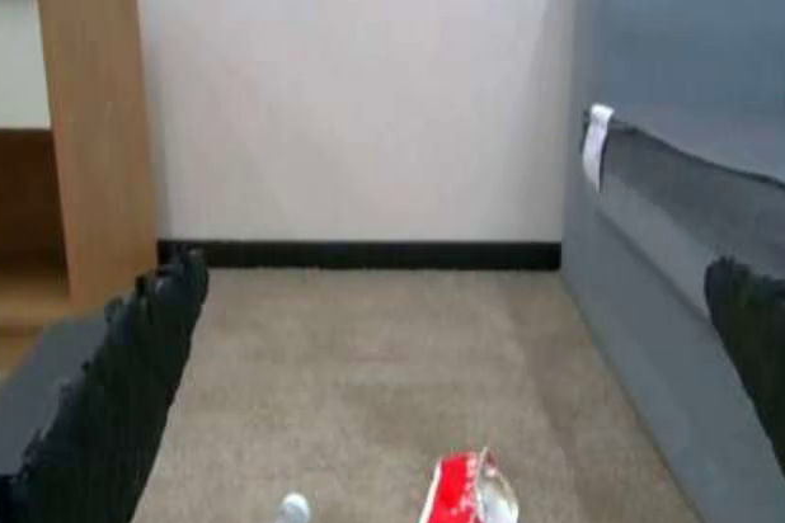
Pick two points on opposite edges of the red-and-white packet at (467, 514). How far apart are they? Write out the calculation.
Actual span ≈ 10.8 cm
Edge pixels: (421, 514), (518, 514)
Apparent span = 518 - 421 = 97 px
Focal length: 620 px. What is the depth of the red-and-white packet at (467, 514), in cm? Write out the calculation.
Depth = focal length * actual span / apparent span = 620 * 10.8 / 97 = 69.0 cm
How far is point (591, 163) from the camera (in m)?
0.968
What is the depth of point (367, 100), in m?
1.256
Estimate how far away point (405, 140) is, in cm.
127.5
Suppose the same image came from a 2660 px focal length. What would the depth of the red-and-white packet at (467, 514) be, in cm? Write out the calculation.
Depth = focal length * actual span / apparent span = 2660 * 10.8 / 97 = 296.2 cm
